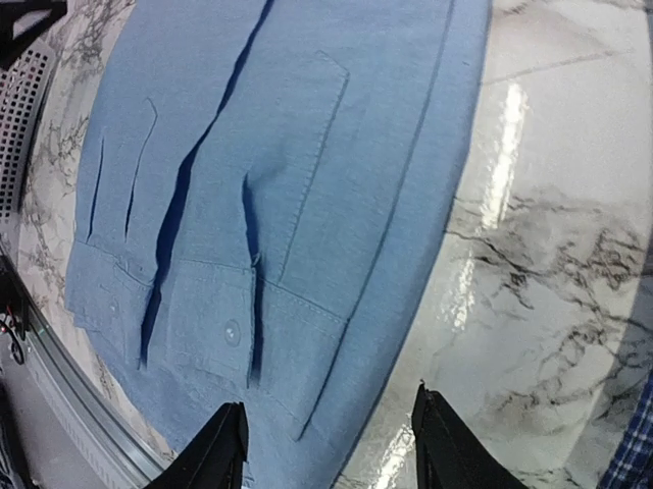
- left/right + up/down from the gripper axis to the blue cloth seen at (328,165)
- Aligning the claw with the blue cloth seen at (328,165) in gripper coordinates takes 0.003 m right and 0.054 m up.
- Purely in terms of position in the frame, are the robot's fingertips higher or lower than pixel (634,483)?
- The robot's fingertips are higher in the frame.
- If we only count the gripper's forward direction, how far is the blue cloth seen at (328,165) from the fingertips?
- The blue cloth seen at (328,165) is 0.075 m ahead.
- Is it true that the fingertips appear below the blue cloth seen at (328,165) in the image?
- Yes.
